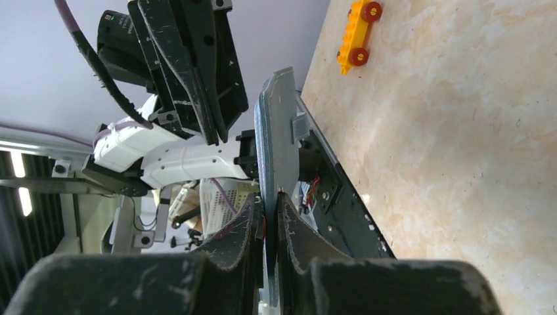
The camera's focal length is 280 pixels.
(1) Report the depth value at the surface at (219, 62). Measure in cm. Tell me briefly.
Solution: The surface at (219, 62) lies at roughly 23.2 centimetres from the camera.
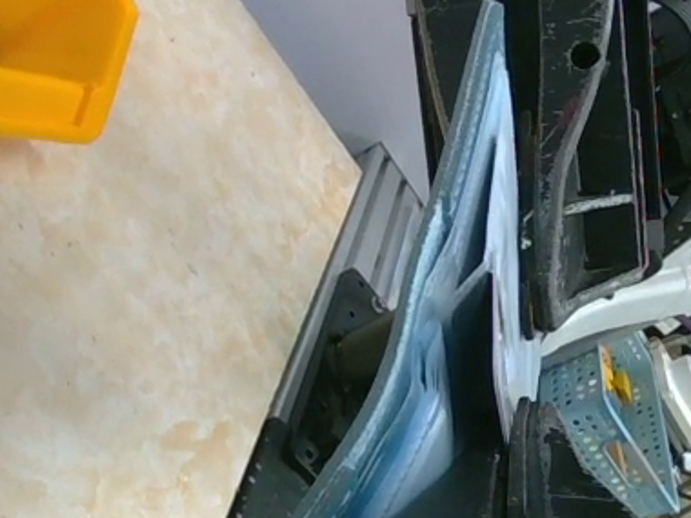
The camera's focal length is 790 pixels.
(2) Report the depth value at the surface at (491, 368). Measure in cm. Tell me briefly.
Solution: The surface at (491, 368) lies at roughly 11.9 centimetres from the camera.
